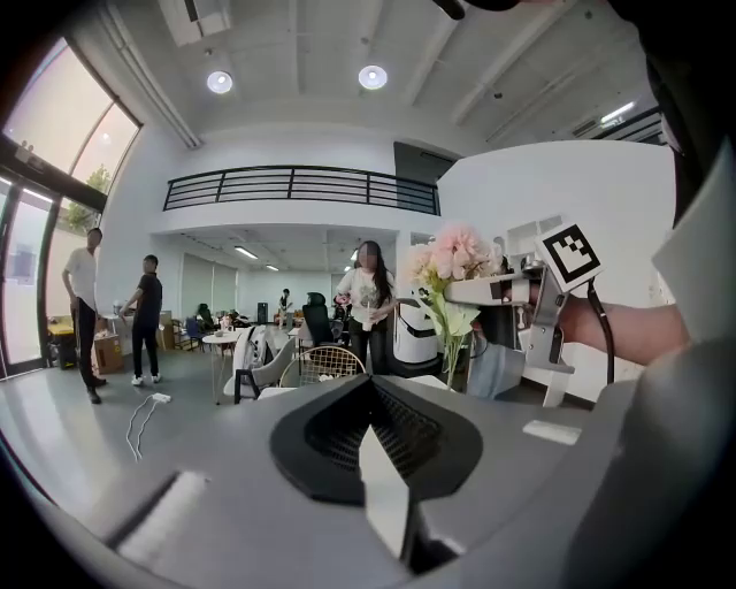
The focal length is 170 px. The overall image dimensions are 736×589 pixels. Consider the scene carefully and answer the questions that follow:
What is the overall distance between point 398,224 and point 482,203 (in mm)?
1497

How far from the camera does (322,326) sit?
1968 mm

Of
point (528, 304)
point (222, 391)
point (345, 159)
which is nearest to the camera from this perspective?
point (528, 304)

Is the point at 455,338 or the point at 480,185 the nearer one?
the point at 455,338

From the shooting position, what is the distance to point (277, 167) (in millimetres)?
2763

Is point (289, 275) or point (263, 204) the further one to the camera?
point (289, 275)

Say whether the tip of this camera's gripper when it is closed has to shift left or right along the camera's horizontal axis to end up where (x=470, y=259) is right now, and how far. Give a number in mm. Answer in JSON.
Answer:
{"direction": "right", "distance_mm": 128}

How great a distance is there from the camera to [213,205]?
2423 mm

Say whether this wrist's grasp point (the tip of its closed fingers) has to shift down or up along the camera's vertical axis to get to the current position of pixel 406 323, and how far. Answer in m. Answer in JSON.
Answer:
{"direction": "down", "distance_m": 0.359}

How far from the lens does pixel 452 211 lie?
293.8 centimetres

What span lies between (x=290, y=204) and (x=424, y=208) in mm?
2770

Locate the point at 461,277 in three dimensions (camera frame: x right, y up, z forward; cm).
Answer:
(12.5, 1.9, 21.1)

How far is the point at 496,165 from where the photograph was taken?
6.104 feet

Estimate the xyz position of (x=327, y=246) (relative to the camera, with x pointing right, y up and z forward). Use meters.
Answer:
(-1.062, 1.229, 4.533)

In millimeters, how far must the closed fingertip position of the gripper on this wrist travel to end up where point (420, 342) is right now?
2214

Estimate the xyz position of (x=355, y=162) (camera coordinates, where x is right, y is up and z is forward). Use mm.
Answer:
(-225, 2745, 3174)

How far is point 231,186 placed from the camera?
259.8 cm

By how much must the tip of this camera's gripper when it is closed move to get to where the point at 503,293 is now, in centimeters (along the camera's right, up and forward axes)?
(14.7, 5.1, 5.7)

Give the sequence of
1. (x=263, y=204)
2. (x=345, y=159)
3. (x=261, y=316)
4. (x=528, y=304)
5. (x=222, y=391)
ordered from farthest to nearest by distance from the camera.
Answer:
(x=261, y=316), (x=345, y=159), (x=263, y=204), (x=222, y=391), (x=528, y=304)

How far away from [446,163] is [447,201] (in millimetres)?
2959

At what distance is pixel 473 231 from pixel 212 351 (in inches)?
200.23

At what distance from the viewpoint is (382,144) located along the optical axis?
3343mm

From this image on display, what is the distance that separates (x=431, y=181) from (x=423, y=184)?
1462 millimetres

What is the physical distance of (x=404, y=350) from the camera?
2.19 metres

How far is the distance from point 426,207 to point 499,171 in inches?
70.41

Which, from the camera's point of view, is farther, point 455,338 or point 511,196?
point 511,196

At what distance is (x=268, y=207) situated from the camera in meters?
2.65
